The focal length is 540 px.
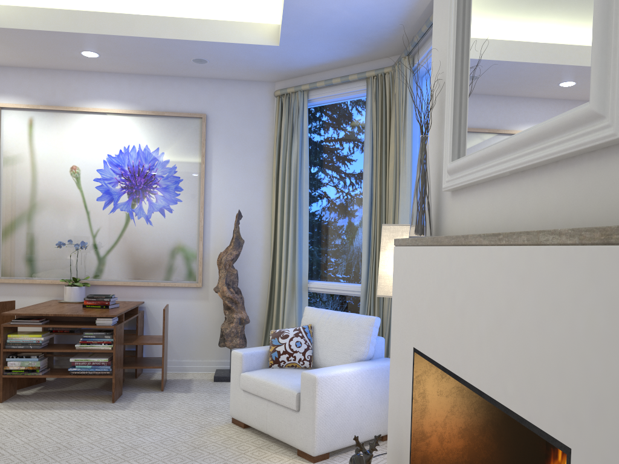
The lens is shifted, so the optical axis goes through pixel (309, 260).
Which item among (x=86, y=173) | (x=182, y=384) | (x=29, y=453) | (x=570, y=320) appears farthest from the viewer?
(x=86, y=173)

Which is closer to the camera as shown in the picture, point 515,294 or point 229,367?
point 515,294

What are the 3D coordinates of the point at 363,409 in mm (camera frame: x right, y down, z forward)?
(294, 808, 2909)

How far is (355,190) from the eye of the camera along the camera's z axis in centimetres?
417

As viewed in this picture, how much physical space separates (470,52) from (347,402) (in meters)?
1.88

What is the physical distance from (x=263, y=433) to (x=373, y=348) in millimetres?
817

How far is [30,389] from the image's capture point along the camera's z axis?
3888mm

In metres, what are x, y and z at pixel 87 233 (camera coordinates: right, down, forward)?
(-1.84, -0.23, 4.45)

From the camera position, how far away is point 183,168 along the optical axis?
4.51m

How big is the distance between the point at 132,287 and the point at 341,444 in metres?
2.49

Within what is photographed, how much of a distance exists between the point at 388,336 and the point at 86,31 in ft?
9.61

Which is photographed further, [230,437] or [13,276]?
[13,276]

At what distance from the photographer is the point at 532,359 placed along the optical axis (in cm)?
98

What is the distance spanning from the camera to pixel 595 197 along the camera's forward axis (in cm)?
97

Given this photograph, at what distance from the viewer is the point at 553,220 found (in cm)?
111

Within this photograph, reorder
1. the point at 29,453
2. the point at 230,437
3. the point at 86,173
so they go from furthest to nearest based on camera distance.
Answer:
the point at 86,173 > the point at 230,437 > the point at 29,453

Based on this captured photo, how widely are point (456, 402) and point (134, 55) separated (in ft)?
11.6

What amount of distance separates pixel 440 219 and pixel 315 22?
6.86 feet

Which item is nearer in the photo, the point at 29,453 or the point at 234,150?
the point at 29,453

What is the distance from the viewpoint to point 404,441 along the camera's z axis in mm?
1797

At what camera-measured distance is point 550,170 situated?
1.12 meters

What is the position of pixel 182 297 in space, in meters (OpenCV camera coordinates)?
(-1.08, 0.31, 4.55)

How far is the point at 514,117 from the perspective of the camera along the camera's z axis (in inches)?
50.0
